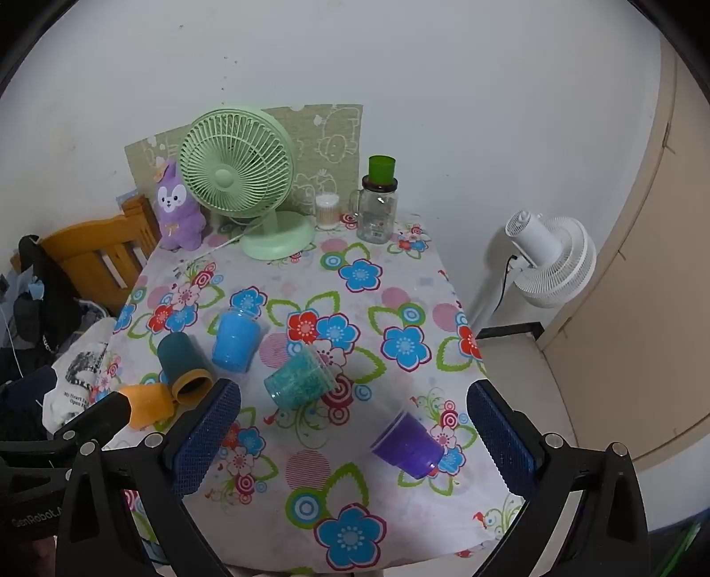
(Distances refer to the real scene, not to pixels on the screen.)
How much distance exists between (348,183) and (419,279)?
29.9 cm

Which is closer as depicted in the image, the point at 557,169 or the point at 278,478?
the point at 278,478

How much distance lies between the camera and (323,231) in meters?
0.62

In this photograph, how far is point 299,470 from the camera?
29.6 cm

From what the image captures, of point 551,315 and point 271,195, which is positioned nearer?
point 271,195

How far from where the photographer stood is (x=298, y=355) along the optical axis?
34.1cm

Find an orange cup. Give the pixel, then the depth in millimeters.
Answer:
(149, 404), 284 millimeters

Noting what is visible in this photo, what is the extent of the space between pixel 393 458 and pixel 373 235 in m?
0.44

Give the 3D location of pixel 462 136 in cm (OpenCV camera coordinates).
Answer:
(26.4, -40.6, 53.4)

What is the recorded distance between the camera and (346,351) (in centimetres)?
41.7

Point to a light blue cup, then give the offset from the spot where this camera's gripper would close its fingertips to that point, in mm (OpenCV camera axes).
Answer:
(235, 340), offset (-168, 15, 231)

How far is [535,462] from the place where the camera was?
56 millimetres

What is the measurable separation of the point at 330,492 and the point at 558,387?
1.39m

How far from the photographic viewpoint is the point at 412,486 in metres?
0.28

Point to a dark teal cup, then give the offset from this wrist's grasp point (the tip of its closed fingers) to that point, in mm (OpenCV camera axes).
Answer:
(182,362), offset (-245, 47, 199)

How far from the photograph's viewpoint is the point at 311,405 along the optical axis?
357mm

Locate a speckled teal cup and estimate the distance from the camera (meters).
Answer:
(300, 377), 0.322 meters

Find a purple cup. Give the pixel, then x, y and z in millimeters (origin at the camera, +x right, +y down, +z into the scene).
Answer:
(408, 446), at (61, 158, 267)

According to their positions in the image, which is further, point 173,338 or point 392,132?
point 392,132

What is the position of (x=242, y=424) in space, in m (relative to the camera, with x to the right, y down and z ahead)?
(-0.155, 0.168, 0.332)

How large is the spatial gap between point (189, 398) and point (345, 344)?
0.859ft

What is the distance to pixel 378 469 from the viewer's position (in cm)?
30.1
